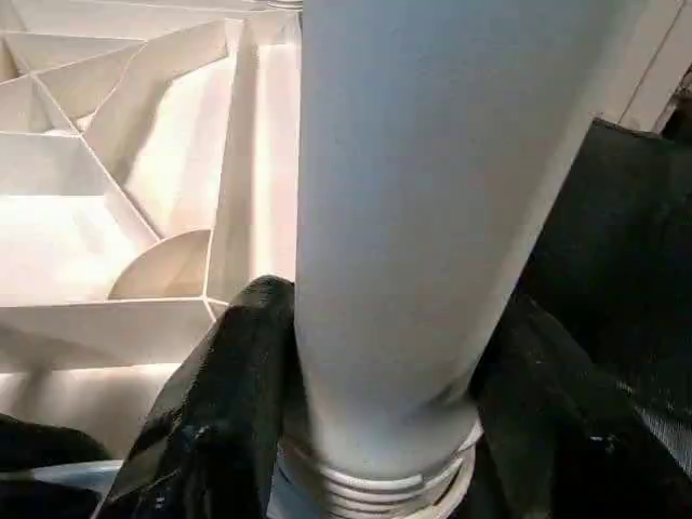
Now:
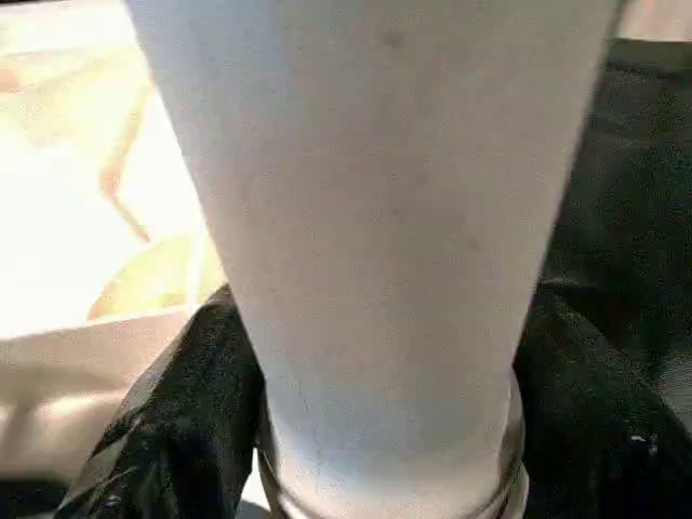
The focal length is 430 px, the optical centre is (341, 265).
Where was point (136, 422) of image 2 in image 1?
on the gripper
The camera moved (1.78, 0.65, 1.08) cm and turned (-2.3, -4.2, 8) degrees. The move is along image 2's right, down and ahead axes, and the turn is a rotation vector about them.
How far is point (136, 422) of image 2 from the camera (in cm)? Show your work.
In image 1: it moves with the camera, so can't triangulate
Depth ≈ 6.1 cm
